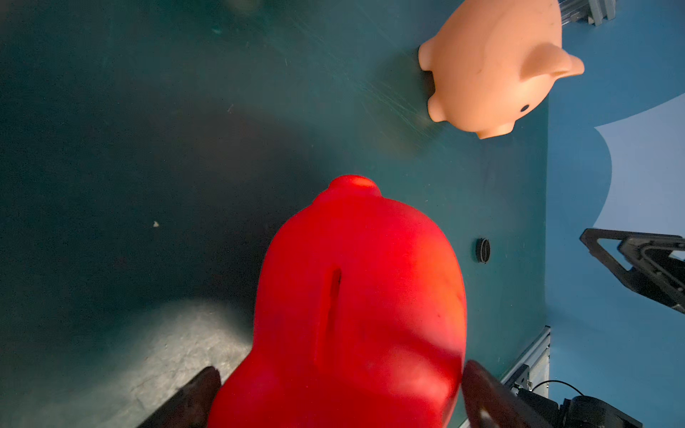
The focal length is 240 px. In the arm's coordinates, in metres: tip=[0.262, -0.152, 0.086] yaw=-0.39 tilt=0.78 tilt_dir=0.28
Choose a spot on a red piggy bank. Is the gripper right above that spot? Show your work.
Red piggy bank: at (355, 358)
Where the gripper would land: (339, 356)
Error right in the picture ~ -0.007 m (measured in the arm's xy plane; from this camera angle, the point appears right of the landing spot)
Error up in the picture ~ 0.010 m
Picture right, in the arm's axes = (cos(yaw), sin(yaw)) = (cos(-0.39), sin(-0.39)) = (0.925, -0.380)
Picture up, in the arm's axes = (-sin(yaw), cos(yaw)) = (0.380, 0.925)
Move = error right * picture right + error up * picture up = -0.007 * (0.925, -0.380) + 0.010 * (0.380, 0.925) = (-0.003, 0.012) m
New position = tip + move = (0.262, -0.152) + (-0.003, 0.012) = (0.259, -0.140) m
Length of the move = sqrt((-0.003)**2 + 0.012**2) = 0.012 m
Lined up (within 0.02 m)? 0.012 < 0.02, so yes
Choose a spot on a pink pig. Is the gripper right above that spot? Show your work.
Pink pig: at (496, 58)
Where the gripper would land: (339, 356)
Error right in the picture ~ 0.161 m
Error up in the picture ~ 0.171 m
Picture right, in the arm's axes = (cos(yaw), sin(yaw)) = (cos(-0.39), sin(-0.39)) = (0.925, -0.380)
Picture up, in the arm's axes = (-sin(yaw), cos(yaw)) = (0.380, 0.925)
Move = error right * picture right + error up * picture up = 0.161 * (0.925, -0.380) + 0.171 * (0.380, 0.925) = (0.214, 0.097) m
New position = tip + move = (0.262, -0.152) + (0.214, 0.097) = (0.476, -0.055) m
Length of the move = sqrt(0.214**2 + 0.097**2) = 0.235 m
Lined up (within 0.02 m)? 0.235 >= 0.02, so no
